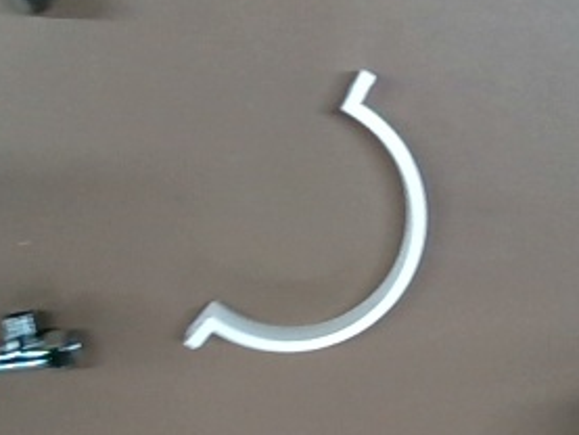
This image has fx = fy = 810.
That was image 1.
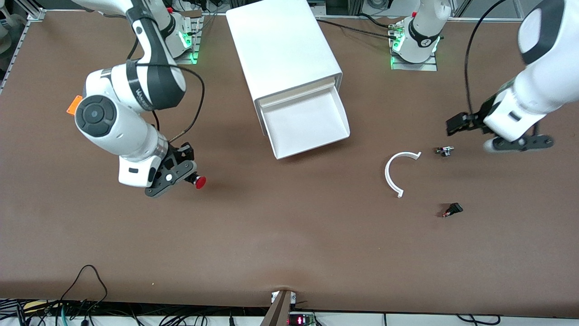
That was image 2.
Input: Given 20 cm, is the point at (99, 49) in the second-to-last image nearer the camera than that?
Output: no
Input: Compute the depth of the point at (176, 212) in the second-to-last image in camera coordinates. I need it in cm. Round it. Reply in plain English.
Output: From the lens, the point at (176, 212) in the second-to-last image is about 49 cm away.
